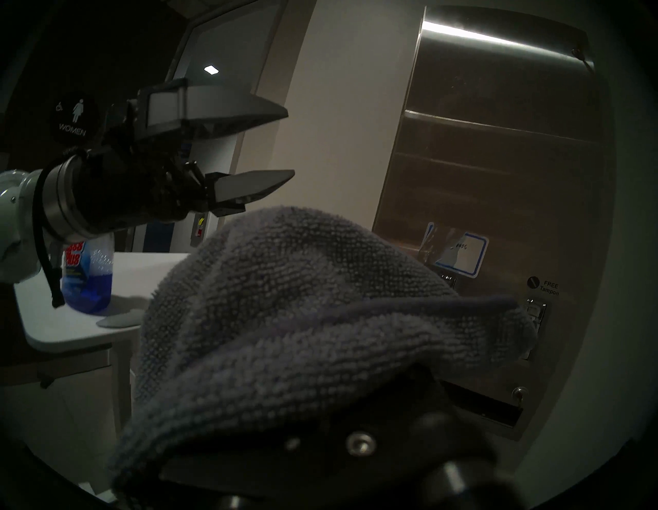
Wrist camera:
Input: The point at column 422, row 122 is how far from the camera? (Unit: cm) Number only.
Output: 36.6
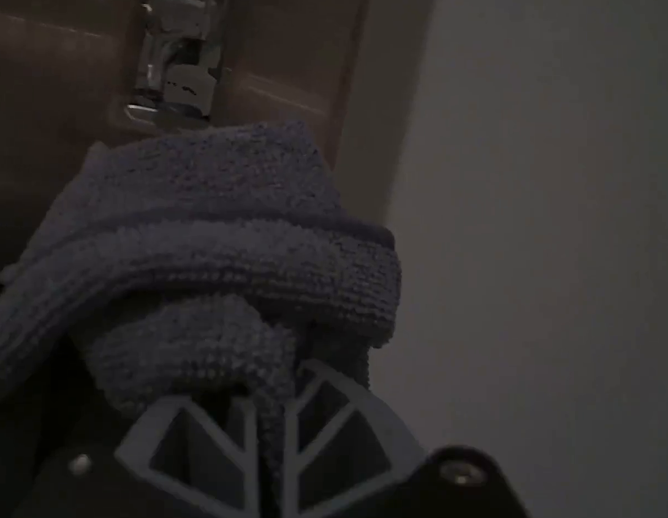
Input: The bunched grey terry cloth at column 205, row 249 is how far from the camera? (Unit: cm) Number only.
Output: 9.9
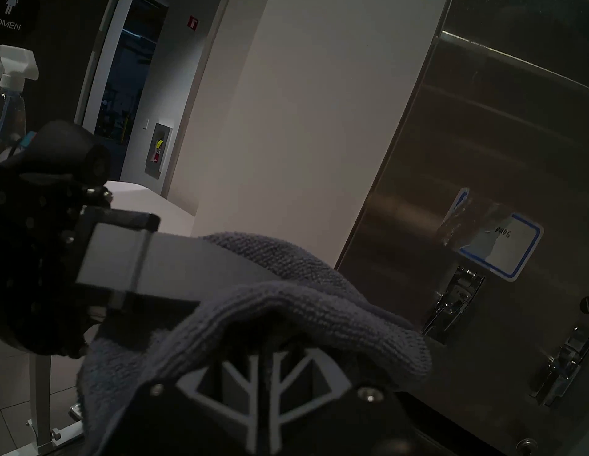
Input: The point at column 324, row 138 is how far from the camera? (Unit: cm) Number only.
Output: 42.1
